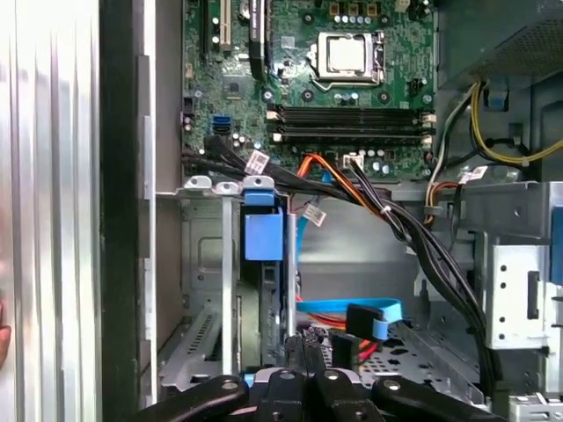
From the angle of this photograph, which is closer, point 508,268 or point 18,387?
point 508,268

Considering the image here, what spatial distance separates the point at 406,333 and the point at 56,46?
0.446m

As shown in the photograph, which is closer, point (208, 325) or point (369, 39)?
point (208, 325)

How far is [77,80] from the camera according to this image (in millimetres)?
349

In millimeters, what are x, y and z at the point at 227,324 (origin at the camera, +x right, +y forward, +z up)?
(-32, 203, -64)

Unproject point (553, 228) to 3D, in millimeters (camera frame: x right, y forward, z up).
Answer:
(158, 199, -8)

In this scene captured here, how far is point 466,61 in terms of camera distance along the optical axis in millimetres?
302

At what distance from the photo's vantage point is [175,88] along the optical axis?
1.044 ft

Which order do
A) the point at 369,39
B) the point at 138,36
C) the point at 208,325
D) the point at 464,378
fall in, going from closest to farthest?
the point at 138,36 < the point at 464,378 < the point at 208,325 < the point at 369,39

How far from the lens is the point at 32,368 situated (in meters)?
0.354

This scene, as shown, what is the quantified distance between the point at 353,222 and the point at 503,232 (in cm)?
14.5

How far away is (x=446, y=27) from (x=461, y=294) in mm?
263

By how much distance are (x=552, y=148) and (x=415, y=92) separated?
12.5 cm

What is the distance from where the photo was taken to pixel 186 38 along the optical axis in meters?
0.333

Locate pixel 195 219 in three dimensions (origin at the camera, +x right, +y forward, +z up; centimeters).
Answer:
(-8.7, 35.2, -0.4)

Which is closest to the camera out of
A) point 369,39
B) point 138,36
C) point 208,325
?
point 138,36

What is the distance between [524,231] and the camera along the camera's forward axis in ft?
0.726

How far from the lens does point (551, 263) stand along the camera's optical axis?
0.201 meters

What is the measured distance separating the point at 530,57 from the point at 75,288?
18.32 inches

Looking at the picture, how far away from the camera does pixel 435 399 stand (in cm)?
10.1

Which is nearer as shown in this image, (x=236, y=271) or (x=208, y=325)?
(x=236, y=271)

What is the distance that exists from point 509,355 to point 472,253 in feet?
0.480

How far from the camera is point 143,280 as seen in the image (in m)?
0.187
